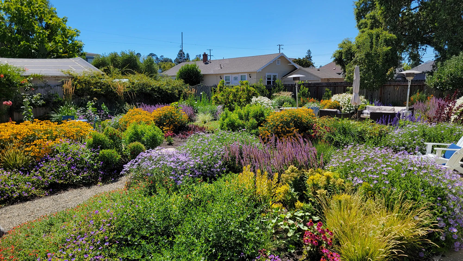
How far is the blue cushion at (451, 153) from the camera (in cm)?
478.1
